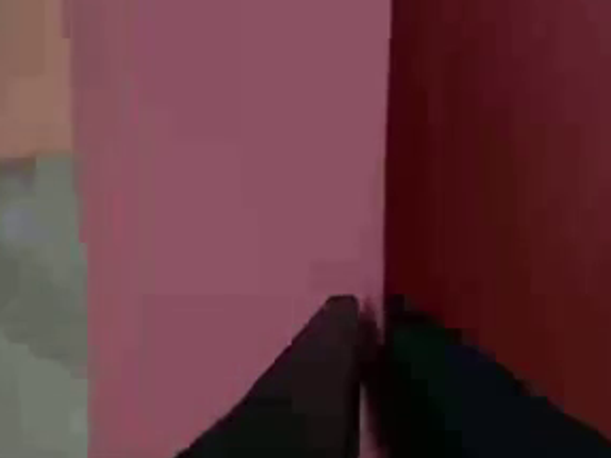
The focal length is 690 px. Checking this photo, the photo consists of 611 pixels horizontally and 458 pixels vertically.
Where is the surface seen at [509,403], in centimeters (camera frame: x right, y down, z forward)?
(2.0, 1.7, 7.0)

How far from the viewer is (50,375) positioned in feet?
1.045

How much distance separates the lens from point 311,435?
0.063 meters

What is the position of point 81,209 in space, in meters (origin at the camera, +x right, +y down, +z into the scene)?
(-0.095, -0.008, 0.290)

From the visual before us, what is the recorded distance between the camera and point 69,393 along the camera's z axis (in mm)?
308

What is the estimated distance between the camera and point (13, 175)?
0.343m

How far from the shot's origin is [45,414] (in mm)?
321

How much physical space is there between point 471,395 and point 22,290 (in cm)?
30.9

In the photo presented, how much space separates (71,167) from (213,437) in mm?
268

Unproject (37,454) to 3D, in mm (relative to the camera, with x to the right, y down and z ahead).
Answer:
(-127, 106, 326)

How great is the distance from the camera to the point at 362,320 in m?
0.096

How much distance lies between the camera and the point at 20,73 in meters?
0.340

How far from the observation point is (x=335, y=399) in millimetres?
70

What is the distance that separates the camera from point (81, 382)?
0.988 feet

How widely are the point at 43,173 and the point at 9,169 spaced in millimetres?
34

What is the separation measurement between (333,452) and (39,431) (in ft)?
0.996
